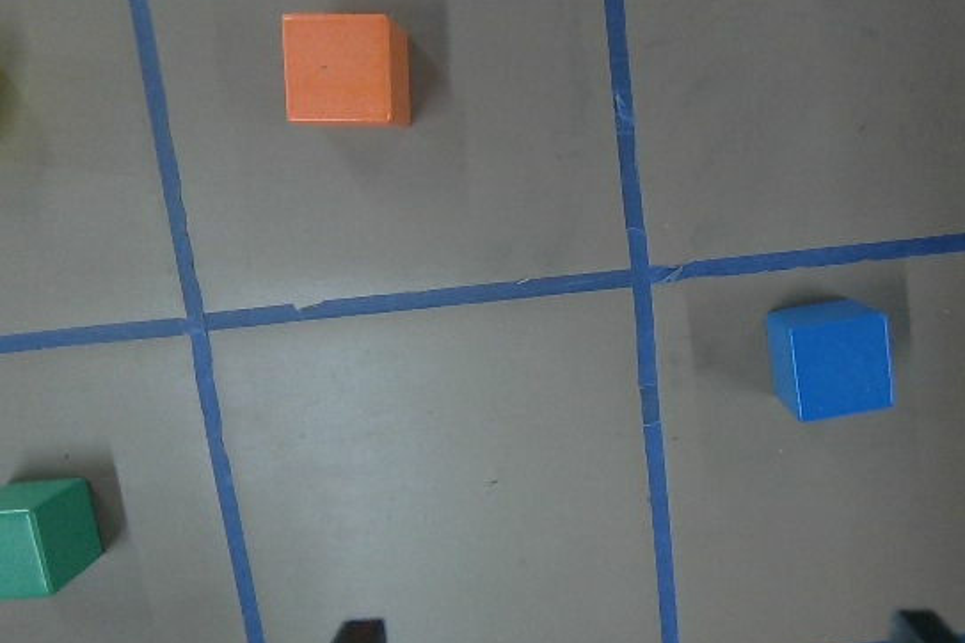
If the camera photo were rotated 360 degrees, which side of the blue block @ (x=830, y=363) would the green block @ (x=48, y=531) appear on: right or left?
left

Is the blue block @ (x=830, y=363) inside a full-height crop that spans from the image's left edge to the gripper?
no

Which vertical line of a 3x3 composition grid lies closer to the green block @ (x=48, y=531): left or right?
left

